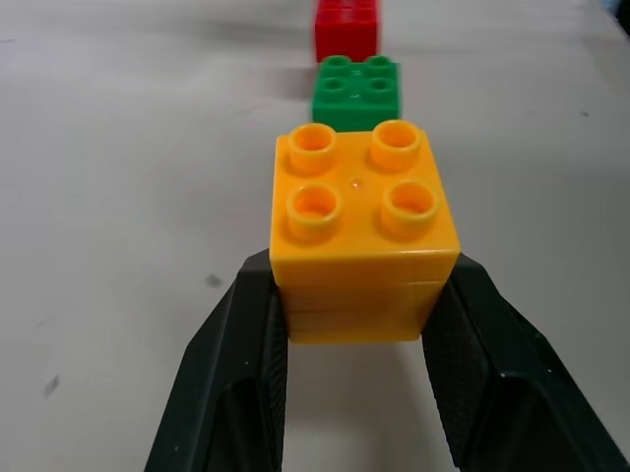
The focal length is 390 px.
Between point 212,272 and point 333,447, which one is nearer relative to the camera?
point 333,447

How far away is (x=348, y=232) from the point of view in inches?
2.74

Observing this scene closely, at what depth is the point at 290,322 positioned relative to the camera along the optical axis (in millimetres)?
82

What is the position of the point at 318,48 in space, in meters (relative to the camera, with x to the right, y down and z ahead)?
(0.001, -0.089, 0.181)

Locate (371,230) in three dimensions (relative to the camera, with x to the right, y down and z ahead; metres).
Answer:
(0.010, -0.001, 0.070)

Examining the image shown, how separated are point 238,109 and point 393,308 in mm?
152

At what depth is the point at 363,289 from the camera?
0.073 m

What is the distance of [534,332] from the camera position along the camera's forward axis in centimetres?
6.3

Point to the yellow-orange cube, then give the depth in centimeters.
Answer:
[364,226], 7.0 centimeters

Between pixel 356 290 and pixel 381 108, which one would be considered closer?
pixel 356 290

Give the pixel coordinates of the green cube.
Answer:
(356, 90)

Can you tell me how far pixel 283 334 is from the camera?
7.8 centimetres

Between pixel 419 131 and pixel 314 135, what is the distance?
2.1 cm

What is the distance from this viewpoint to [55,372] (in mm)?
115

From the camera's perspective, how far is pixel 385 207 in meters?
0.068

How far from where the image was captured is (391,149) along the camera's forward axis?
7.5 cm

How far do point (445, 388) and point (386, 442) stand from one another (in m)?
0.022

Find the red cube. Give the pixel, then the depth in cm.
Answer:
(346,28), 17.4 cm
